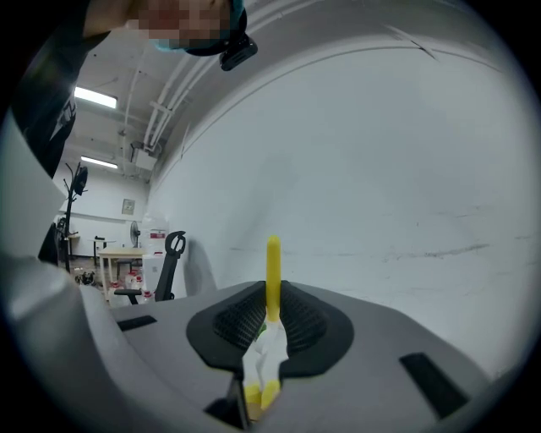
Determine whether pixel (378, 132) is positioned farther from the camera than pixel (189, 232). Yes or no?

no

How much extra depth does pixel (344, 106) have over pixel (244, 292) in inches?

11.7 inches

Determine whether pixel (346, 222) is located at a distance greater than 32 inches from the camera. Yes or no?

no

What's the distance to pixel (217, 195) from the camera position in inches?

29.5 inches

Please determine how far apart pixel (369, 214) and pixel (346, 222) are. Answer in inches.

3.0 inches

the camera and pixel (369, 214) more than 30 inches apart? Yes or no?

no

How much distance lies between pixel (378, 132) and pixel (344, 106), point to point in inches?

7.4 inches

